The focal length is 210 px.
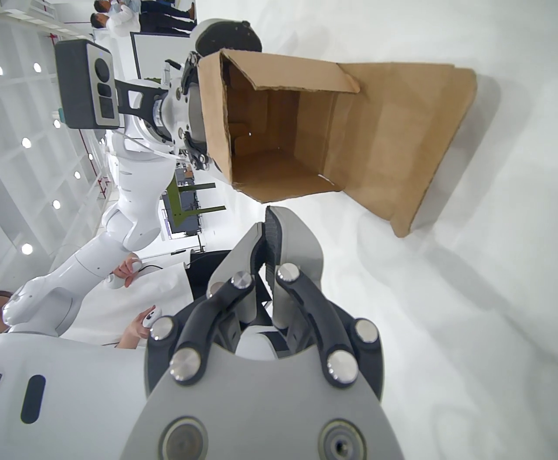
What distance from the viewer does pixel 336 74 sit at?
0.126 meters

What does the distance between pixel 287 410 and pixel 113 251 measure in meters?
0.570

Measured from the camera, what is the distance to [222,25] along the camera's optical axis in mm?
146

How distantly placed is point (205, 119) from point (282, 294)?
0.475 ft

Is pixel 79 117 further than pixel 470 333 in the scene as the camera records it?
Yes

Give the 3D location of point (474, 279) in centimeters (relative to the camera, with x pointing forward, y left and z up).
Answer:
(8.6, -9.1, -2.9)

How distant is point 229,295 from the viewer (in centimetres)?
7.6

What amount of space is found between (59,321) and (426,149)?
70.7cm

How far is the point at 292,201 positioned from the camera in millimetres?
243

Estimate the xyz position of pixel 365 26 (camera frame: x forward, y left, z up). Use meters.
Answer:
(0.110, -0.052, 0.107)

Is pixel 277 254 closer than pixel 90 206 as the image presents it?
Yes

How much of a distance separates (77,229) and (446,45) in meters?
6.800

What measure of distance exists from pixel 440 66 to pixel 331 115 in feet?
0.247

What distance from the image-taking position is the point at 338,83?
12.2 centimetres

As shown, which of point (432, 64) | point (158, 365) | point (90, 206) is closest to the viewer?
point (158, 365)

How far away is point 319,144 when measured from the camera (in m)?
0.167

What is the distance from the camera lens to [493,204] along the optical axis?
75mm

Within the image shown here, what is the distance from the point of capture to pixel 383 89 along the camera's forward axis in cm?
10.9

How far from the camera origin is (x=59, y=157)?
178.08 inches

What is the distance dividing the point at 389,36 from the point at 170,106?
0.684ft

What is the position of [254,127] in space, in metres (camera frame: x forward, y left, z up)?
(0.191, 0.017, 0.082)

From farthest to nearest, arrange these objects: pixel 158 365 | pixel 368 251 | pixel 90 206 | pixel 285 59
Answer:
pixel 90 206 > pixel 368 251 > pixel 285 59 > pixel 158 365

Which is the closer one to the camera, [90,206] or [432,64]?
[432,64]
